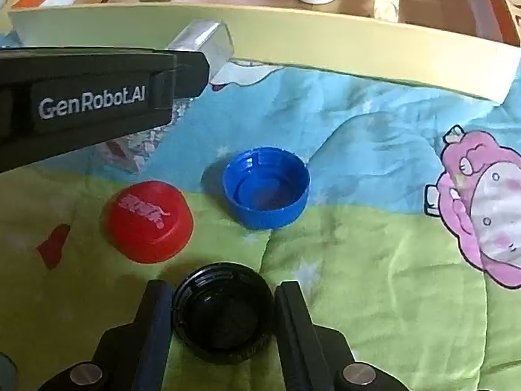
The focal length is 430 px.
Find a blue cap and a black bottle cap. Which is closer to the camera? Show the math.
Blue cap: at (267, 182), depth ≈ 15.9 cm
Black bottle cap: at (225, 303), depth ≈ 12.3 cm
Compare the depths: 12.3 < 15.9
Closer: black bottle cap
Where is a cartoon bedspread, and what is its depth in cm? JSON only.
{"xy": [515, 247], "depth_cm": 13.0}
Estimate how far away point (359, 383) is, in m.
0.07
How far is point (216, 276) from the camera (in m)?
0.13
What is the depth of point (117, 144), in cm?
16.0
